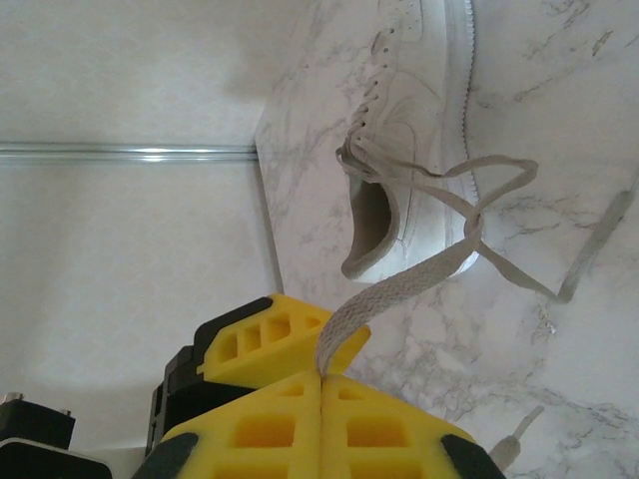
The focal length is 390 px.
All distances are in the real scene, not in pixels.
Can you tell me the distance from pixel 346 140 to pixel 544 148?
0.142 metres

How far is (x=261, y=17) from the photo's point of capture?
24.65 inches

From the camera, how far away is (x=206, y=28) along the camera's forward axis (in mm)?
623

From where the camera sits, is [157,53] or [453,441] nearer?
[453,441]

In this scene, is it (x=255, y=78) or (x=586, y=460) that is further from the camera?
(x=255, y=78)

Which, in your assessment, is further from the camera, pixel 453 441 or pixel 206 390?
pixel 206 390

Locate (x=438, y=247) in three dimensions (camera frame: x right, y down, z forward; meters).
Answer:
(0.096, 0.004, 0.314)

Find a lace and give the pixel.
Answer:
(399, 284)

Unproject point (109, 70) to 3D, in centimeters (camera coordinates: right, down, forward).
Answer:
(-35.4, -29.1, 65.6)

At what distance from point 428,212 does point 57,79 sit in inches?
26.51

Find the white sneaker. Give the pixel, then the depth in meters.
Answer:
[419, 120], 0.304 meters

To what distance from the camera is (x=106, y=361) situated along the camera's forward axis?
73.7cm

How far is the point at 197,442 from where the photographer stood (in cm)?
6.2

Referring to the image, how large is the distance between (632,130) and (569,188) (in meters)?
0.047

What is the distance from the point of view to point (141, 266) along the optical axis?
0.819m

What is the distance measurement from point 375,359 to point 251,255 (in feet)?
1.594

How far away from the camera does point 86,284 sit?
2.527 ft

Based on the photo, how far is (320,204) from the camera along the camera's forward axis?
624mm

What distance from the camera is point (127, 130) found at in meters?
0.820
